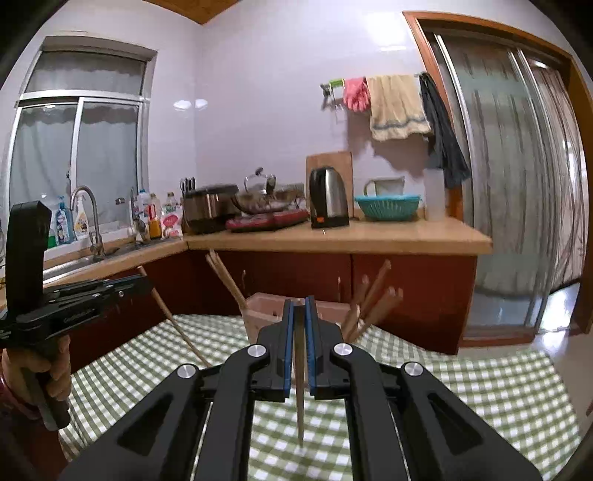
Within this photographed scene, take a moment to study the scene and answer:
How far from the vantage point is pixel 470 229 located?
0.580 m

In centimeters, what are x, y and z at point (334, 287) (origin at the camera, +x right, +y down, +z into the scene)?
(11.1, 11.6, 68.6)

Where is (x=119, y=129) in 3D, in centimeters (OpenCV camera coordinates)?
(-132.3, -89.1, 111.0)

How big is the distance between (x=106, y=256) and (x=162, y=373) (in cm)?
74.7

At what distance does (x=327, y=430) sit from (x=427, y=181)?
0.895 metres

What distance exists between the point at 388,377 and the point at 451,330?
67.7cm

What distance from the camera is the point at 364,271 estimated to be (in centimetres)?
63.2

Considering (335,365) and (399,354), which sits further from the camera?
(399,354)

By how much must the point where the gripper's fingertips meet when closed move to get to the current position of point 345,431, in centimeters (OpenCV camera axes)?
(6.5, 22.0, 10.9)

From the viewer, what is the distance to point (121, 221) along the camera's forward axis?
1193 mm

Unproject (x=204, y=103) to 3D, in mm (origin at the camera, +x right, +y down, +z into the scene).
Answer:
(-752, -1174, 1437)

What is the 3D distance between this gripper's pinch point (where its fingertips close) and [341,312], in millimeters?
219

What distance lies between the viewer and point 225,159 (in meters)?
1.453

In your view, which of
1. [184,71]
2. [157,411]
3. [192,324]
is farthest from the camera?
[184,71]

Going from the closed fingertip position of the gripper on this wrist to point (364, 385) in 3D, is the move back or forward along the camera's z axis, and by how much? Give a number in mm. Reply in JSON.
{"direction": "back", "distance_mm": 70}

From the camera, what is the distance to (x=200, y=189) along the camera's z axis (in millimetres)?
1010

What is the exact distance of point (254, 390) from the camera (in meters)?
0.065

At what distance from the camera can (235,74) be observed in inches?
49.59

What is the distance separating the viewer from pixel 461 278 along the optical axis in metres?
0.509

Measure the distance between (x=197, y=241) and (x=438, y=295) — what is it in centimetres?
92.2

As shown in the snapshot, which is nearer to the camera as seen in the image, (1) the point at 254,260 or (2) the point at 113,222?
(1) the point at 254,260

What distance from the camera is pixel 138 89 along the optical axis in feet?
3.662

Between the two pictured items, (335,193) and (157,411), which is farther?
(335,193)

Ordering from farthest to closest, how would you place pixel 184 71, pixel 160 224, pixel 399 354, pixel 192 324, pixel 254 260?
pixel 184 71 → pixel 160 224 → pixel 254 260 → pixel 192 324 → pixel 399 354

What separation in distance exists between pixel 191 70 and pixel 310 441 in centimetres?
235.3

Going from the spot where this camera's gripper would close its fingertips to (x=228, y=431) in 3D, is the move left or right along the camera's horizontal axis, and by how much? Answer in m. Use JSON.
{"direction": "left", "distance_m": 0.019}

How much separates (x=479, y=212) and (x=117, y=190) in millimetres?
2261
